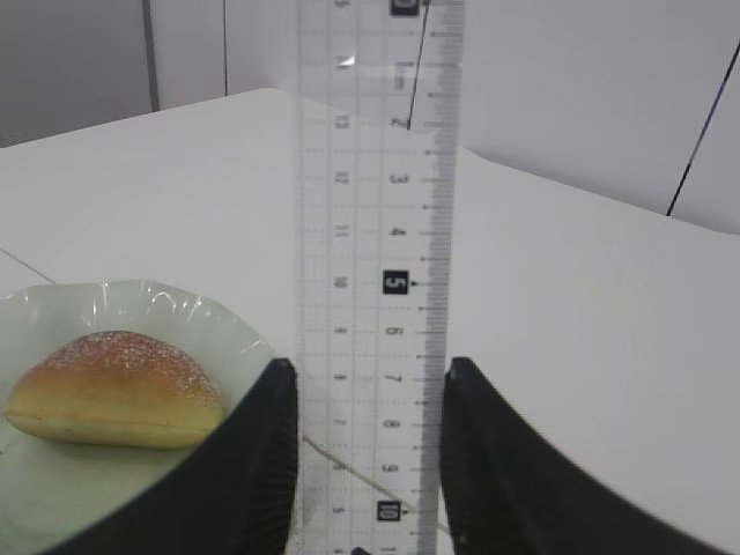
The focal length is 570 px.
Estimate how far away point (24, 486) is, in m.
0.31
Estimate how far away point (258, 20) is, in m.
1.03
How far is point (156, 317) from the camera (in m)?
0.39
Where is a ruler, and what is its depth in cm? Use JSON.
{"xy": [382, 232], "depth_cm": 10.5}
